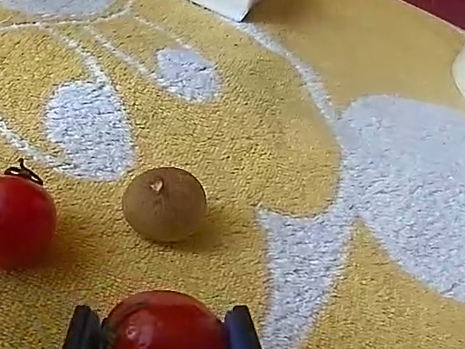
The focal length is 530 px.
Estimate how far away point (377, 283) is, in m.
0.191
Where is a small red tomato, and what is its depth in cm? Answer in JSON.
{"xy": [164, 348], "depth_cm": 10.5}
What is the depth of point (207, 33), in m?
0.296
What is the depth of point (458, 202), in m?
0.233
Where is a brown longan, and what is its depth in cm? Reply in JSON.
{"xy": [165, 205], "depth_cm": 17.4}
